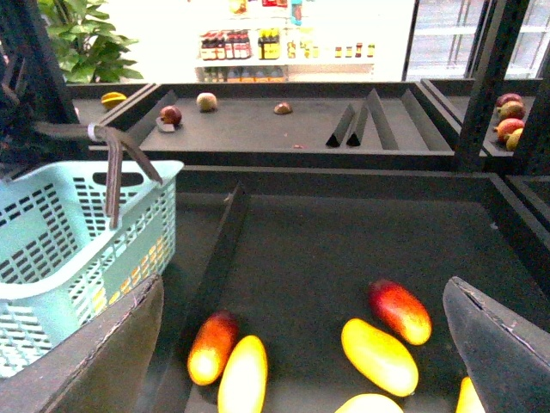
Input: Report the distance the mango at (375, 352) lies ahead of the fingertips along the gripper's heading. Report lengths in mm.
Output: 230
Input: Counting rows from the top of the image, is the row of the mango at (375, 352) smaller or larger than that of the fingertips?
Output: larger
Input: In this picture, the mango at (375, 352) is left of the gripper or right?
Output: right
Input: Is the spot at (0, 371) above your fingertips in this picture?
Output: no
